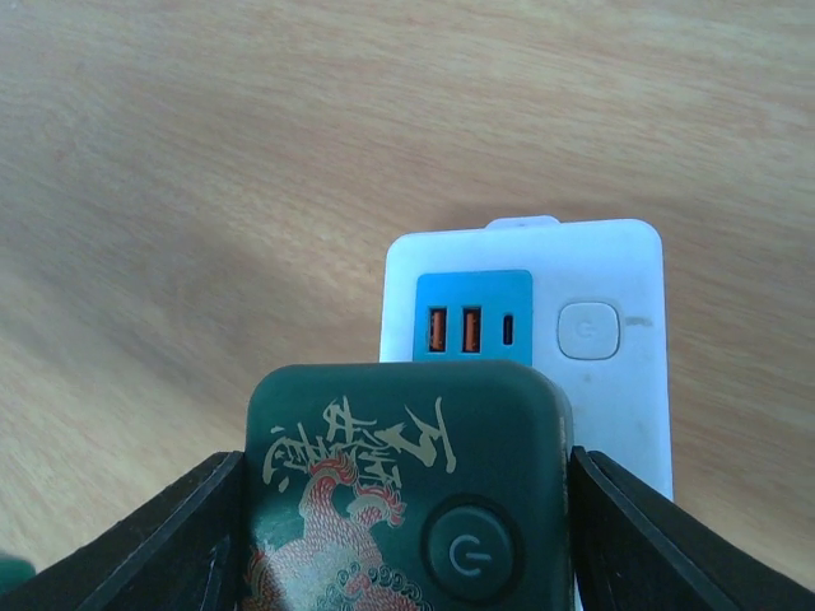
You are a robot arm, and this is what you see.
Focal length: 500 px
If the gripper's fingertips can travel only 37 millimeters, is the teal outlet within reach? Reply YES or NO. NO
Name the horizontal side of the button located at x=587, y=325, as seen in the picture, where the gripper is. left
Would a 30 millimeters advance of the gripper push its fingertips past the spot where they're even with the button? Reply YES or NO. NO
